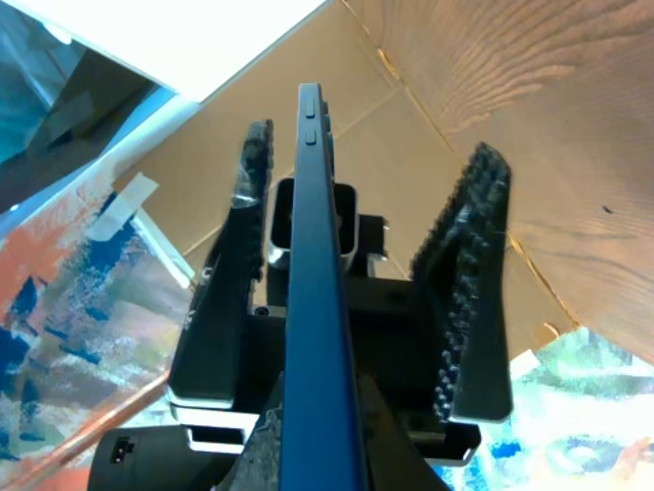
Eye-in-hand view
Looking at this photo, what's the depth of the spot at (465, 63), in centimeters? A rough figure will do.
54
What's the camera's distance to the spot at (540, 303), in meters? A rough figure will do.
0.91
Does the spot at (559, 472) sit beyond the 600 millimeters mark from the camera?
yep
